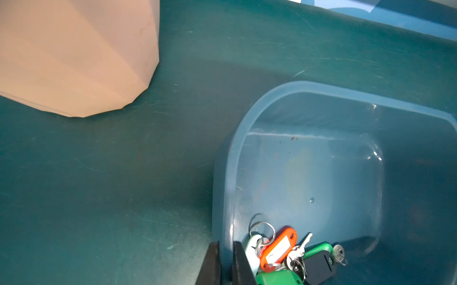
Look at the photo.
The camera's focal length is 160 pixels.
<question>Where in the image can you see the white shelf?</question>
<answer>This photo doesn't show any white shelf.</answer>
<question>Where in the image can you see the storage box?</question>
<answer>(321, 87)</answer>
